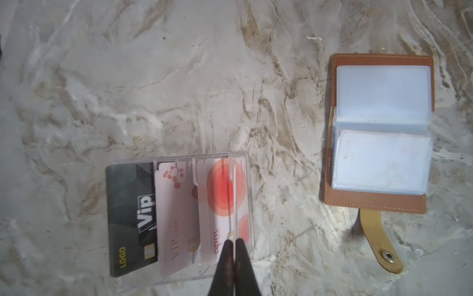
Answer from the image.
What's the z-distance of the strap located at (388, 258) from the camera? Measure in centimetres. approx. 15.3 centimetres
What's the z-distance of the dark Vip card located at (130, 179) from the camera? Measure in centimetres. approx. 14.3 centimetres
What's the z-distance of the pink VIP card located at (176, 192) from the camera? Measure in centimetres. approx. 14.9 centimetres
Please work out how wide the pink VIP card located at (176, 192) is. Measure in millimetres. approx. 35 millimetres
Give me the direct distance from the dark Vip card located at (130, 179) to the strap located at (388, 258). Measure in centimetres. approx. 24.1 centimetres
